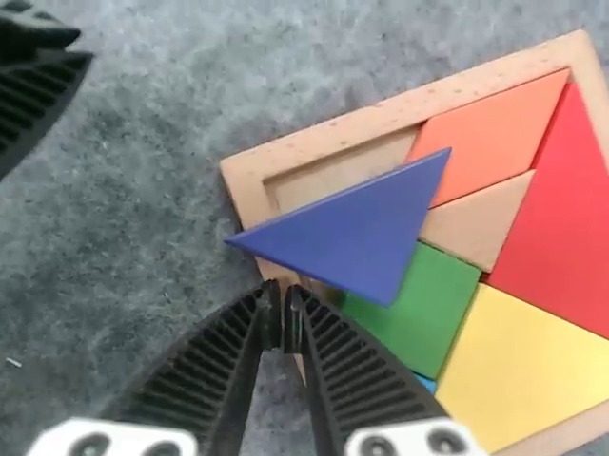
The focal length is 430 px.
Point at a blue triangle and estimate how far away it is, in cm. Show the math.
Position in the image: (353, 237)
Edges: (337, 193), (382, 305)
Span in pixels = √((382 - 337)² + (305 - 193)²) = 121 px
Real span ≈ 3.4 cm
Distance from the camera = focal length · real span / span in pixels = 430 · 3.4 / 121 = 12.1 cm
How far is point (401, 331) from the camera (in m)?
0.129
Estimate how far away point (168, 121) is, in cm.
13.1
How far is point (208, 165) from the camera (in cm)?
13.1
